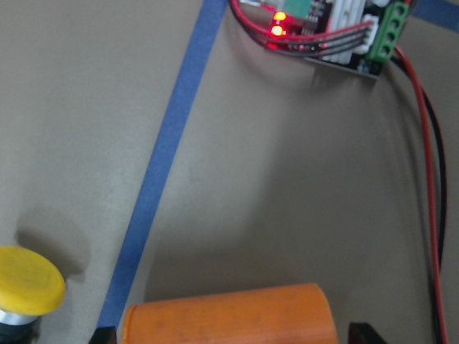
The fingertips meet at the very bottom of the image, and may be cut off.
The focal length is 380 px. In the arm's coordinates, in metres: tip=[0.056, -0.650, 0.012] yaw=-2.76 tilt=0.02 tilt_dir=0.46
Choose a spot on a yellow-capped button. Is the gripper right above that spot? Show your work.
Yellow-capped button: pixel (13, 277)
Where the gripper would land: (229, 333)
Error right in the picture: about -0.087 m
Error up in the picture: about 0.028 m
Picture right, in the arm's axes = (cos(yaw), sin(yaw)) = (cos(-2.76), sin(-2.76)) = (-0.928, -0.372)
Picture up, in the arm's axes = (-sin(yaw), cos(yaw)) = (0.372, -0.928)
Move = error right * picture right + error up * picture up = -0.087 * (-0.928, -0.372) + 0.028 * (0.372, -0.928) = (0.091, 0.006) m
New position = tip + move = (0.056, -0.650) + (0.091, 0.006) = (0.147, -0.644) m
Length of the move = sqrt(0.091^2 + 0.006^2) = 0.091 m
Lined up (within 0.02 m)? 0.091 >= 0.02, so no
